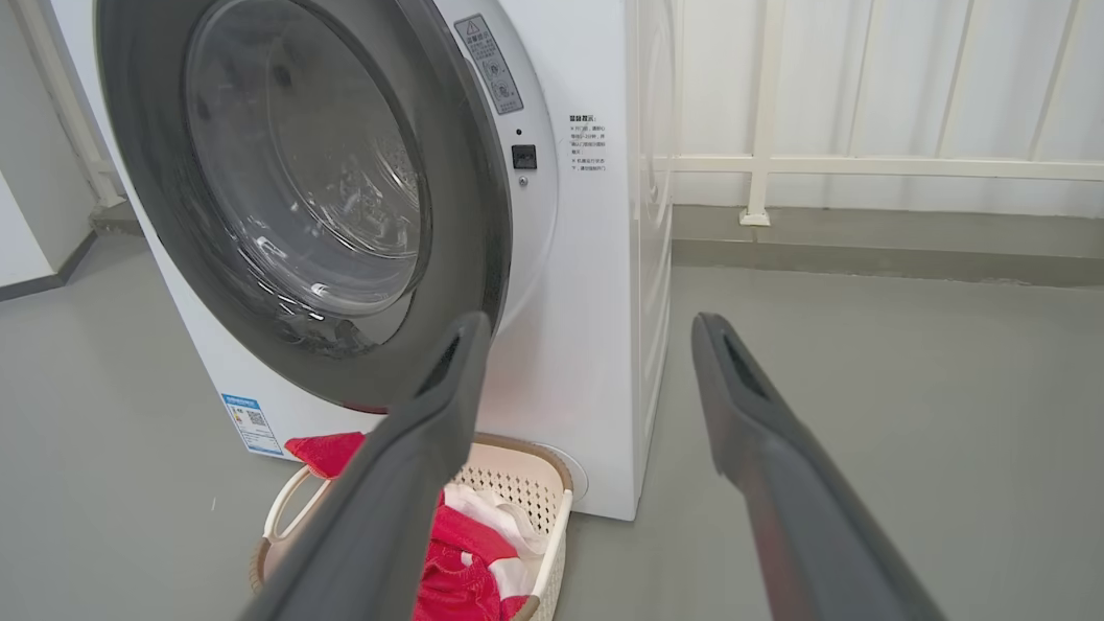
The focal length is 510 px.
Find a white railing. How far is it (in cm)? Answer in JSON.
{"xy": [762, 164], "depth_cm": 128.0}
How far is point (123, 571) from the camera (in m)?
0.641
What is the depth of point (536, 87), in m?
0.433
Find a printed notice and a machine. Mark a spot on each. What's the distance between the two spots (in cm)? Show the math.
Printed notice: at (586, 128), depth ~ 42.2 cm
Machine: at (372, 42), depth ~ 39.2 cm
Gap in the image plane ~ 17.5 cm
Depth gap = 42.2 - 39.2 = 3.0 cm
Distance = sqrt(gap in the image plane**2 + depth gap**2) = sqrt(17.5**2 + 3.0**2) = 17.8 cm
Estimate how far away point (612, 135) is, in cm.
41.9
